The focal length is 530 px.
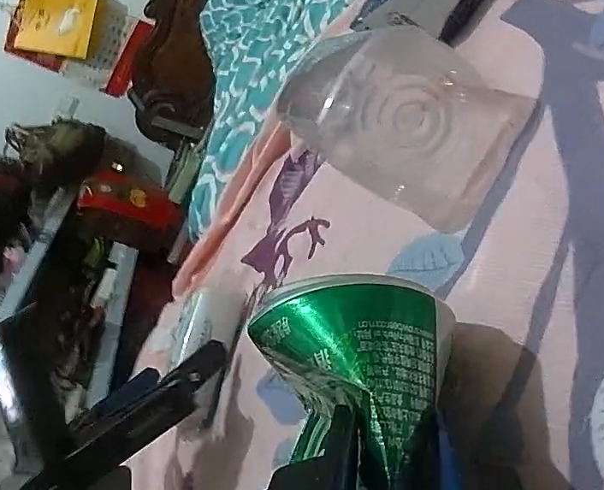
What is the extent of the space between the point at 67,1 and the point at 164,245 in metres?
1.209

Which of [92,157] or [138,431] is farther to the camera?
[92,157]

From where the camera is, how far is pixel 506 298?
142mm

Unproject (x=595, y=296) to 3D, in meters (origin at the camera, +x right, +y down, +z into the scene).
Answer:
(0.071, 0.011, 0.113)

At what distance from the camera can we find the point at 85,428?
0.262m

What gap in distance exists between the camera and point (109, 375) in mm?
1533

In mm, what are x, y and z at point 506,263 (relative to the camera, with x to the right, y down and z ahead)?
(61, 5, 149)

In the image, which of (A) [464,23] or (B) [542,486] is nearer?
(B) [542,486]

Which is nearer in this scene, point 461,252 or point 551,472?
point 551,472

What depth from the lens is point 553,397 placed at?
0.112 meters

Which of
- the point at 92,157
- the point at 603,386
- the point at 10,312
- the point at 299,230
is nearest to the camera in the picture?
the point at 603,386

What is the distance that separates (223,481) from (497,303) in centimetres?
20.0

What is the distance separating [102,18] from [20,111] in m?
0.588

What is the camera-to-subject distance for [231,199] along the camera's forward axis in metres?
0.614

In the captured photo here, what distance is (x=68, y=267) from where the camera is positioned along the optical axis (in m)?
2.051

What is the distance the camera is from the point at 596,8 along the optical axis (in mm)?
161

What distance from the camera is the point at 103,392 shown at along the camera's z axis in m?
1.447

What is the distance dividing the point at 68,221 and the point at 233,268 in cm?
193.3

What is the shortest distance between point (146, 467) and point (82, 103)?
2.207 meters

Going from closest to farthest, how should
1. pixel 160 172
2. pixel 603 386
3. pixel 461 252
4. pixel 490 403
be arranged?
pixel 603 386, pixel 490 403, pixel 461 252, pixel 160 172

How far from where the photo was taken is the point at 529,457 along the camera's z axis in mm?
110

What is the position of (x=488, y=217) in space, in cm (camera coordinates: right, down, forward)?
(6.1, -1.0, 16.6)

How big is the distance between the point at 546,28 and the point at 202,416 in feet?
1.014
